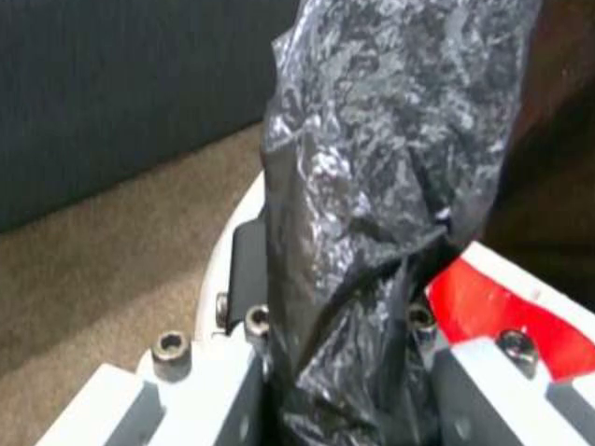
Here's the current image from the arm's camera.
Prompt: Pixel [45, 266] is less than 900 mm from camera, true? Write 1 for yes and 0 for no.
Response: 1

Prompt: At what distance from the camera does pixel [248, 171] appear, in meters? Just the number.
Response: 0.662

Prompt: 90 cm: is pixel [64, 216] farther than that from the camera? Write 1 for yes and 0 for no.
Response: 0

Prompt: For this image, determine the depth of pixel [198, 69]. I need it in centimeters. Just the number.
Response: 34.1

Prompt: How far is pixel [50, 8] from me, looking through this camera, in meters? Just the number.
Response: 0.246

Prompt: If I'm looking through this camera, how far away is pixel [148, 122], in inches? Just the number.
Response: 13.1

